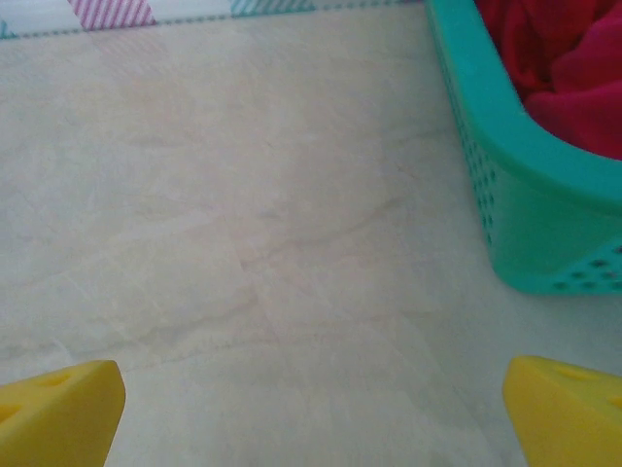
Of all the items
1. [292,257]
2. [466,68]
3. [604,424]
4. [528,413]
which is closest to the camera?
[604,424]

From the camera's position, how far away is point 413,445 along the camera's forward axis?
14.2 centimetres

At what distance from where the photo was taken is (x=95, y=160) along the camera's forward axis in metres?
0.27

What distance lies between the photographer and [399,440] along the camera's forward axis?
0.470 feet

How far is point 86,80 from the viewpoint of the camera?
0.34 meters

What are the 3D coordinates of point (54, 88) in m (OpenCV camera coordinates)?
(-0.224, -0.130, 0.336)

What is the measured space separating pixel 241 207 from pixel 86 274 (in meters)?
0.09

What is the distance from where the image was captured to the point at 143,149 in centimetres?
26.8

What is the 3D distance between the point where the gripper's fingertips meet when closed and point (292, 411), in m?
0.07

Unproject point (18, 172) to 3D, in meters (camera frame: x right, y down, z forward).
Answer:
(-0.205, -0.044, 0.270)

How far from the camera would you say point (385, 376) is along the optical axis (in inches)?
6.22

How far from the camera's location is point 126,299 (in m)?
0.20

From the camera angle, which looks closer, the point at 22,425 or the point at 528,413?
the point at 22,425

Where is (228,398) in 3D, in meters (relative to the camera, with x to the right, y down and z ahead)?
(-0.033, 0.069, 0.160)

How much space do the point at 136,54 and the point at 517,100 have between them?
1.187ft

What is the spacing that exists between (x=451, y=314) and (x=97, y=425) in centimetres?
14.1

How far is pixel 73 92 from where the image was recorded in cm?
32.7

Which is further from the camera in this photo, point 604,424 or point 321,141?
point 321,141

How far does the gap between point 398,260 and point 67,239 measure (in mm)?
191

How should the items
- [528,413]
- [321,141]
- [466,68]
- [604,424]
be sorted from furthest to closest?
[321,141] > [466,68] > [528,413] > [604,424]

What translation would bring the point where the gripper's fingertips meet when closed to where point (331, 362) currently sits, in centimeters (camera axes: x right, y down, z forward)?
(0.9, 2.0, 7.1)

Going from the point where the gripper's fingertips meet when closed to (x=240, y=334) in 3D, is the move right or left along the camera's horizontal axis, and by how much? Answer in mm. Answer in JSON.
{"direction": "left", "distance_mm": 32}

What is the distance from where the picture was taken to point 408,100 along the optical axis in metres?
0.27

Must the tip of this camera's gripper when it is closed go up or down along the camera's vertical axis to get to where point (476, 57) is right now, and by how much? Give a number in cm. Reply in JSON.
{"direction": "up", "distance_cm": 8.5}

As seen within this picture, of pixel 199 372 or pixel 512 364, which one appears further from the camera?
pixel 199 372

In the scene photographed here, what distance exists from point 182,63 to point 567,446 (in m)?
0.36

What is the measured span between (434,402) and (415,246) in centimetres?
7.5
